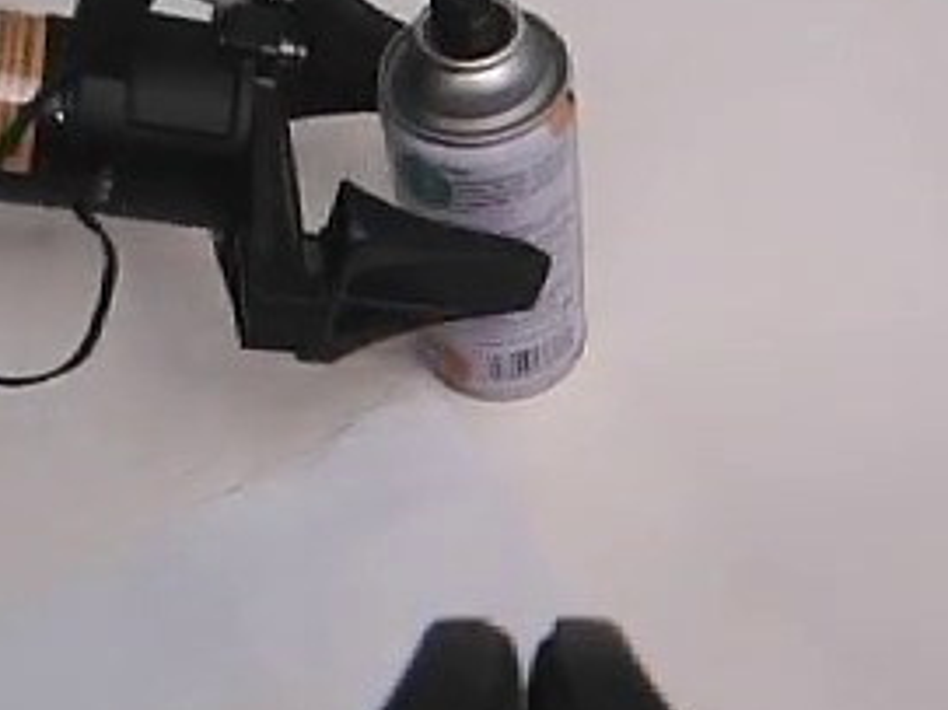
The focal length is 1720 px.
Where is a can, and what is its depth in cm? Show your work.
Position in the image: (474, 89)
Opposite edges: (401, 200), (577, 173)
Span in pixels = sqrt((577 - 401)**2 + (200 - 173)**2) = 178 px
Actual span ~ 5.4 cm
Depth = focal length * actual span / span in pixels = 1720 * 5.4 / 178 = 52.2 cm
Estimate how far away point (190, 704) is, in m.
0.534
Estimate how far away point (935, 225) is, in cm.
62.2
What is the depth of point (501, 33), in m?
0.496
